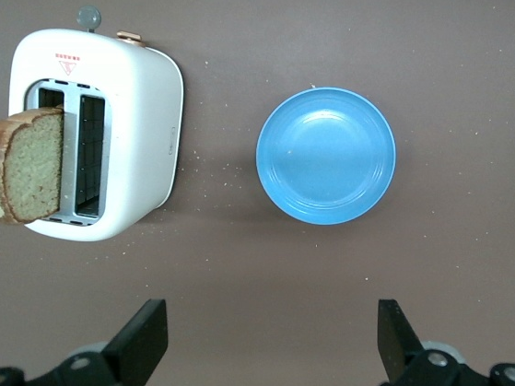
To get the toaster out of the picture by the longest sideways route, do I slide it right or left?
right
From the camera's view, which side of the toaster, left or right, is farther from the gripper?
left
